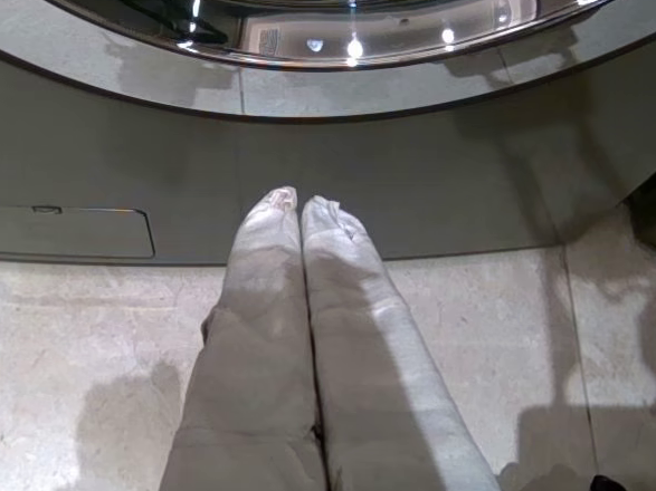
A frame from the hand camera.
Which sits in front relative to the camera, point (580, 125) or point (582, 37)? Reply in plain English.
I'd say point (582, 37).
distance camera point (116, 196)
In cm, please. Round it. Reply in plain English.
58 centimeters.
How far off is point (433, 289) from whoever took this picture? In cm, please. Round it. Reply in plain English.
The depth is 77 centimeters.
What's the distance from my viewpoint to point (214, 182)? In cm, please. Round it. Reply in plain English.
Its depth is about 57 centimeters.
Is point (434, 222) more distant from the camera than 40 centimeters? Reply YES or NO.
YES
